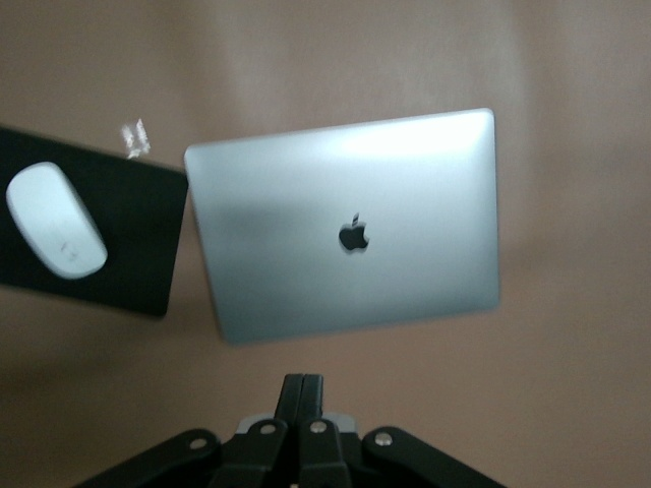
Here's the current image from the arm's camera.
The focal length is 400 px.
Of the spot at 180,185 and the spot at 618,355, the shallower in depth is the spot at 180,185.
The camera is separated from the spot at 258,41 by 36.1cm.
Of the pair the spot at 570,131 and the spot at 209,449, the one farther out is the spot at 570,131.
